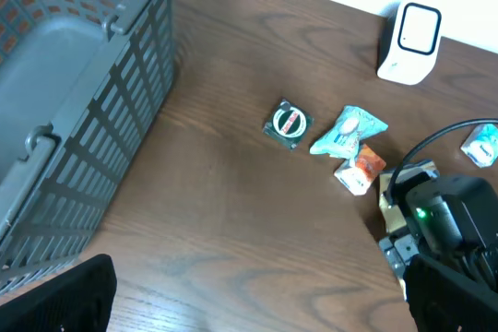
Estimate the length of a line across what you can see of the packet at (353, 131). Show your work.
Real size: about 9.6 cm
Opposite edges: (332, 157), (368, 114)
Apparent size = sqrt((368 - 332)^2 + (157 - 114)^2) = 56 px
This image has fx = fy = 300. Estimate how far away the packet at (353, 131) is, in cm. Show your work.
Distance from the camera = focal length * real size / apparent size = 300 * 9.6 / 56 = 51.4 cm
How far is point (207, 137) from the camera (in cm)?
49.4
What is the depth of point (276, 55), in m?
0.552
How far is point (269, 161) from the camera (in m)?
0.499
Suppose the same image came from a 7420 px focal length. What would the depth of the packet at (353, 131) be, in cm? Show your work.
Distance from the camera = focal length * real size / apparent size = 7420 * 9.6 / 56 = 1272.0 cm
